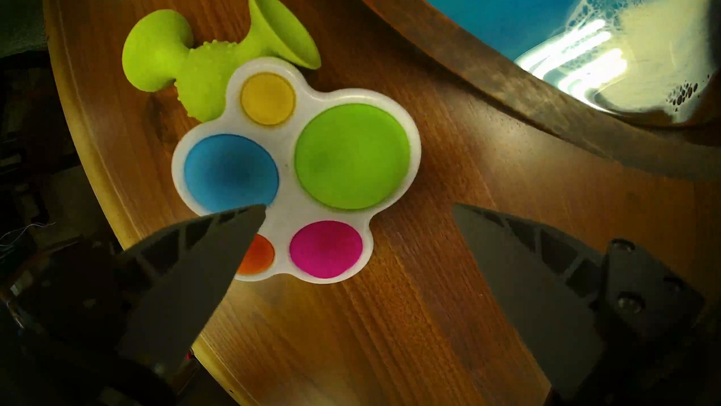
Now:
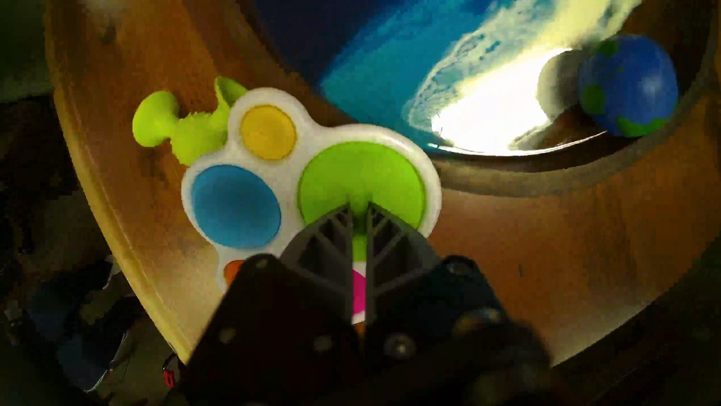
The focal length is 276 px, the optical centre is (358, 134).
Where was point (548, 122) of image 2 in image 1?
[704, 82]
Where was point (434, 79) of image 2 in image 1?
[591, 0]
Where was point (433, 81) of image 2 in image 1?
[590, 2]
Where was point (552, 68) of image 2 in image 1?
[705, 16]
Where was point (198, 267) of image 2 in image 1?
hidden
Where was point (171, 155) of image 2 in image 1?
[181, 109]
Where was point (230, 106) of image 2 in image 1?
[271, 21]
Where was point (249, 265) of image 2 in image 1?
on the gripper
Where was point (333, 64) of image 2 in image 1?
out of view
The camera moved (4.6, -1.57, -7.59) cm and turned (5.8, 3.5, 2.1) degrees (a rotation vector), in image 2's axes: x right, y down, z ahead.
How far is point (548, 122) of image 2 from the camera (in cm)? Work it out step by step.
Same point in image 1: (704, 82)
Lens distortion: too large to triangulate
Depth by eye: about 18.8 cm
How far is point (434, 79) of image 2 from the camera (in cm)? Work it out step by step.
Same point in image 1: (591, 0)
Lens distortion: too large to triangulate
Depth by eye: about 19.9 cm
